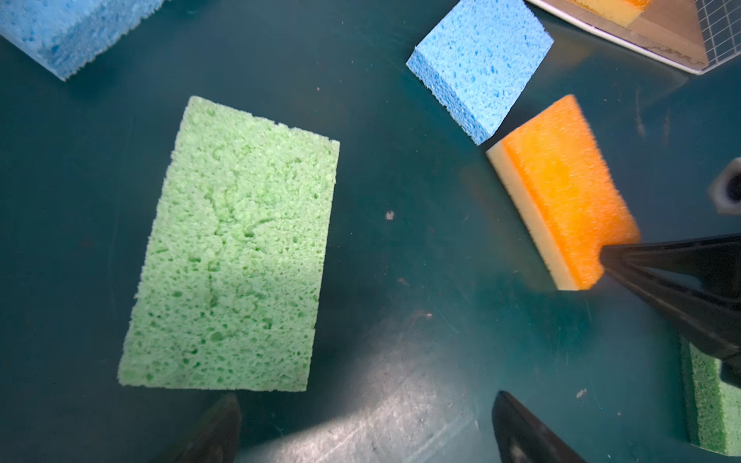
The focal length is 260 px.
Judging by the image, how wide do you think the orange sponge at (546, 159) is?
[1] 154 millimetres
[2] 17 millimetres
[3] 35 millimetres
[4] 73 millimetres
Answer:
[4]
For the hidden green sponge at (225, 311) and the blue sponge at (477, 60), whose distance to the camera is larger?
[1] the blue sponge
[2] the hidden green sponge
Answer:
[1]
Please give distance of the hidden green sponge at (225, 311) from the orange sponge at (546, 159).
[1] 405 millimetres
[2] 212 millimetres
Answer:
[2]
